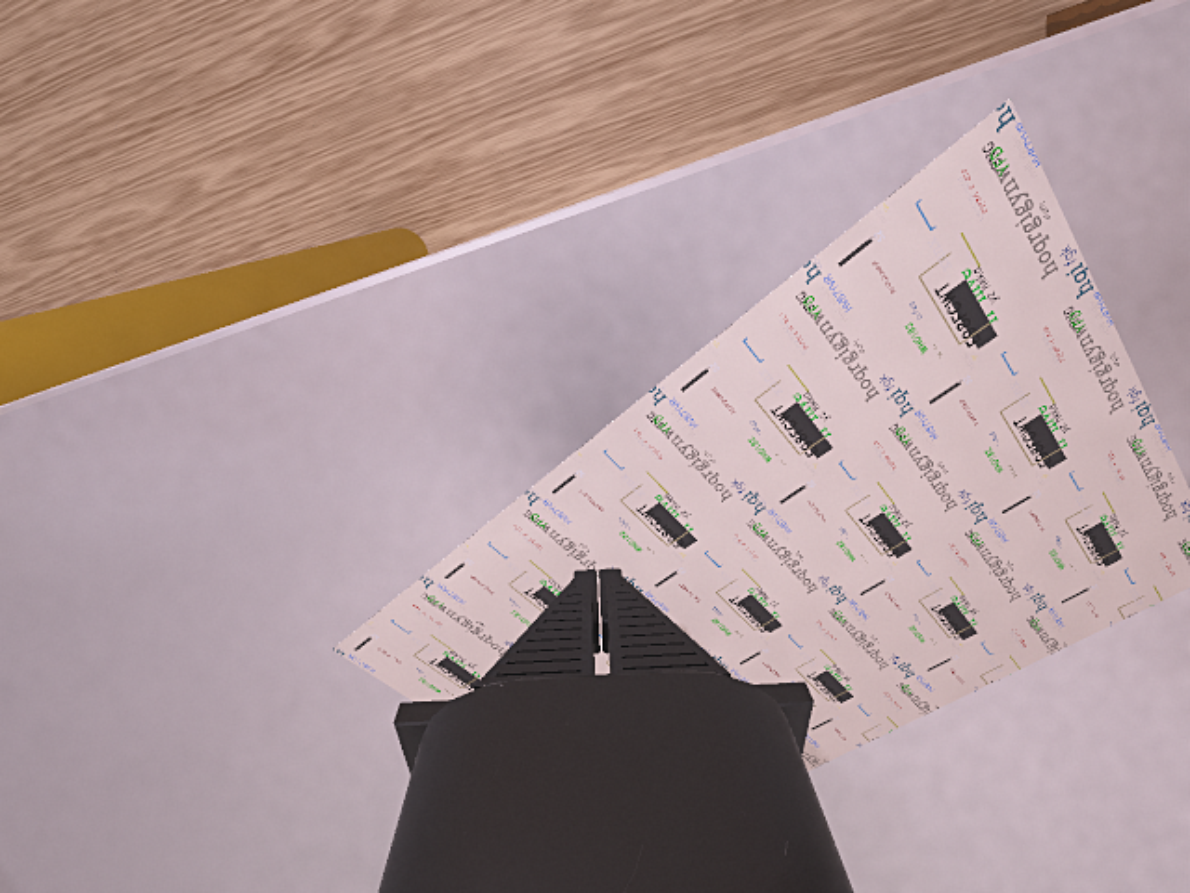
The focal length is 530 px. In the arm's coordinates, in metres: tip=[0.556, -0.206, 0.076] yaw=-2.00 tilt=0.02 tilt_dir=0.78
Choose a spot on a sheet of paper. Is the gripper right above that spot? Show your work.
Sheet of paper: at (856, 475)
Going straight down, the gripper lands at: (597, 527)
Error right in the picture ≈ 0.093 m
Error up in the picture ≈ 0.018 m
Picture right, in the arm's axes = (cos(yaw), sin(yaw)) = (cos(-2.00), sin(-2.00)) = (-0.416, -0.909)
Picture up, in the arm's axes = (-sin(yaw), cos(yaw)) = (0.909, -0.416)
Move = error right · picture right + error up · picture up = 0.093 · (-0.416, -0.909) + 0.018 · (0.909, -0.416) = (-0.022, -0.092) m
Target = tip + move = (0.556, -0.206) + (-0.022, -0.092) = (0.534, -0.298) m
Length of the move = √((-0.022)² + (-0.092)²) = 0.095 m
Lined up (within 0.02 m)? 0.095 ≥ 0.02, so no
